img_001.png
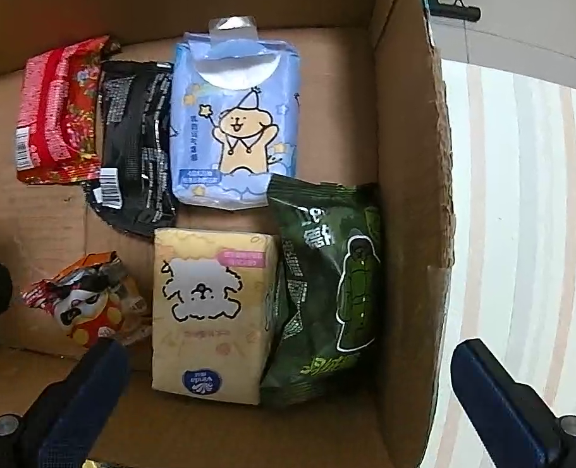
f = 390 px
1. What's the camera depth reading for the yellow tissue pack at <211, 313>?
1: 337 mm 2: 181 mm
2
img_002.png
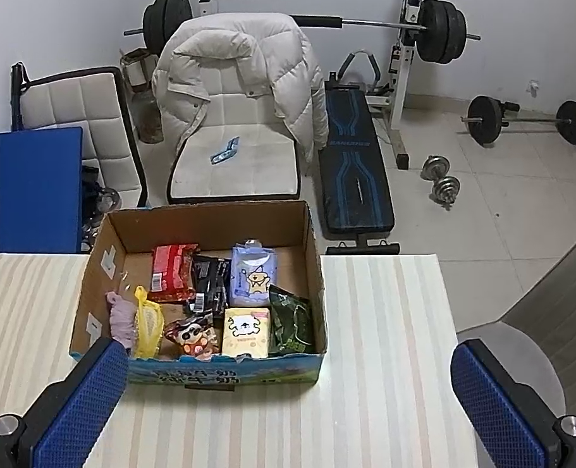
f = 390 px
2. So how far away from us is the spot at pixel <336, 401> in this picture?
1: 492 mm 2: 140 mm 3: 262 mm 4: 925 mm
1
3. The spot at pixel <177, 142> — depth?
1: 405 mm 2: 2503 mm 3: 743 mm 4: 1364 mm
4
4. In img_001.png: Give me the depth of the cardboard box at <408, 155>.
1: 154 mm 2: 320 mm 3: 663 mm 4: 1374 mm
1
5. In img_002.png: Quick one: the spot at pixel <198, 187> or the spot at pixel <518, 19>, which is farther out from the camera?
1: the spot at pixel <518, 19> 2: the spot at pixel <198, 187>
1
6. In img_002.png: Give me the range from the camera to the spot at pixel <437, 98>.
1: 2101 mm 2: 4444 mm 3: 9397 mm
1
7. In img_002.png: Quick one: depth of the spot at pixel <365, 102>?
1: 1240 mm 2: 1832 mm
2
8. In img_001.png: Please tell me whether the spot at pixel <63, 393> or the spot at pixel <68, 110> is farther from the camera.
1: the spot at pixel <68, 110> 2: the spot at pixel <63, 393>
1
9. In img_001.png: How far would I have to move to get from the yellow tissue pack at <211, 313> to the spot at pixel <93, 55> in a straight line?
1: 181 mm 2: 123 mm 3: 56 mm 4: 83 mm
1
